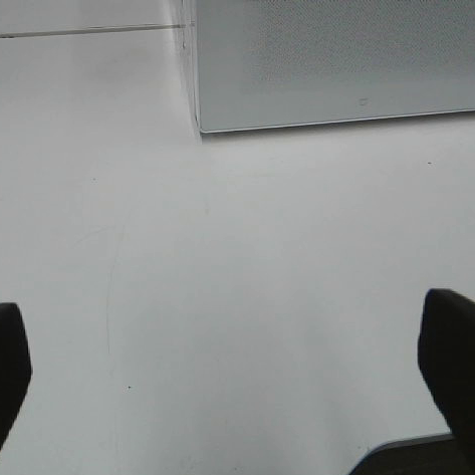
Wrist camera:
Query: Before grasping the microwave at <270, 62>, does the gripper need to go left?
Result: No
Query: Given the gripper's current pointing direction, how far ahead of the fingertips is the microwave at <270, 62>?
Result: Approx. 0.39 m
